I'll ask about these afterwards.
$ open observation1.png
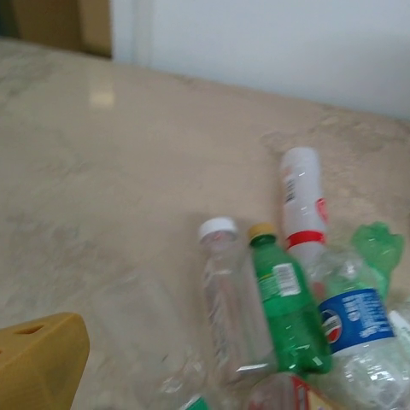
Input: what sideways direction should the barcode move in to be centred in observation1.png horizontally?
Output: Left
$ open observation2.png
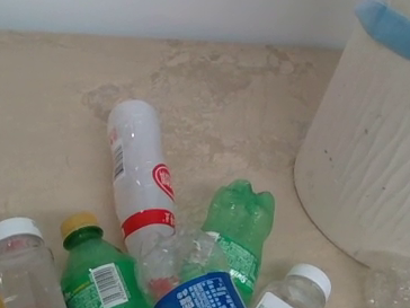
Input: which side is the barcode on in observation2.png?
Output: Left
